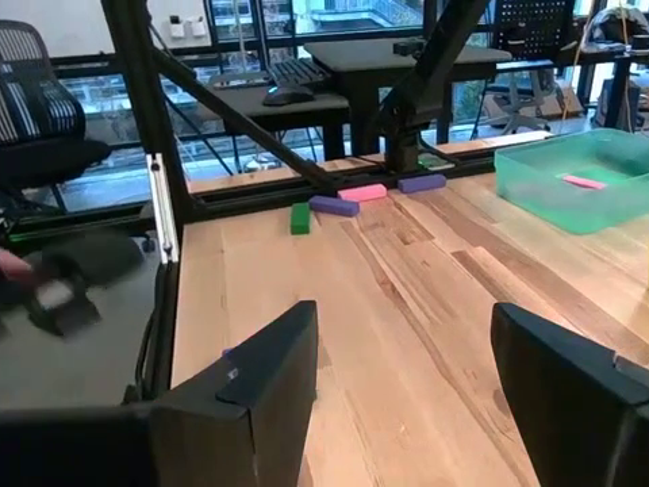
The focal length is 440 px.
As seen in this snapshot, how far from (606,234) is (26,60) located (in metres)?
2.599

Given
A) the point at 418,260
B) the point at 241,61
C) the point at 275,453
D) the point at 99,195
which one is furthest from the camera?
the point at 241,61

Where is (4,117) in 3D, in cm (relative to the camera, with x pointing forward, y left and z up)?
(223.4, 148.2, 59.1)

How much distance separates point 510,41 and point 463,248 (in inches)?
82.54

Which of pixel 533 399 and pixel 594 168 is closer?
pixel 533 399

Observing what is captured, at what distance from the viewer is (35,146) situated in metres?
2.232

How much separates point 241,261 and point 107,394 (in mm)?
215

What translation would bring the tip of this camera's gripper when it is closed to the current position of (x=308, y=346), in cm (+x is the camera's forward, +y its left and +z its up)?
(-1.6, 2.6, -0.2)

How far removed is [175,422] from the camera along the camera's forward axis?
1.65 inches

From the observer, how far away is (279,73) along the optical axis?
4.009 ft

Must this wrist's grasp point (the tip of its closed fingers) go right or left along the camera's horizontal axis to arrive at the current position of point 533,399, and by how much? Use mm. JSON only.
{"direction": "right", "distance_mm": 18}

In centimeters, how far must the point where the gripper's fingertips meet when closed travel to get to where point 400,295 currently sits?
35.8

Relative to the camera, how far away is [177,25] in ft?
9.401

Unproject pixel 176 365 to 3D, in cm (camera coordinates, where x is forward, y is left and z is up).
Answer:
(40.3, 12.8, -10.8)

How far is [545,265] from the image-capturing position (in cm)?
47.8

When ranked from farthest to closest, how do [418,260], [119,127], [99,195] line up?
[119,127] → [99,195] → [418,260]

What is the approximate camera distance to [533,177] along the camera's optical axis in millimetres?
574

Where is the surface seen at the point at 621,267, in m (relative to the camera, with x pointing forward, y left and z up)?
(0.459, -0.335, -0.027)

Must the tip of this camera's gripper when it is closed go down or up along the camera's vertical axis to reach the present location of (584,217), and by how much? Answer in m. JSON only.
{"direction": "up", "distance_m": 0.052}

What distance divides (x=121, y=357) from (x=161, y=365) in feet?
0.149

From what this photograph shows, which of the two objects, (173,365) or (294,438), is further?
(173,365)

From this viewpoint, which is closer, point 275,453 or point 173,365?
point 275,453

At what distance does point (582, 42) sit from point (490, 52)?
66.47 inches

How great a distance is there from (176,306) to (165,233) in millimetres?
131

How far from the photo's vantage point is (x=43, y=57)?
227.0 cm

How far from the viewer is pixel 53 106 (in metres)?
2.319

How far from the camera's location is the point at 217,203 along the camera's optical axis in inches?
26.84
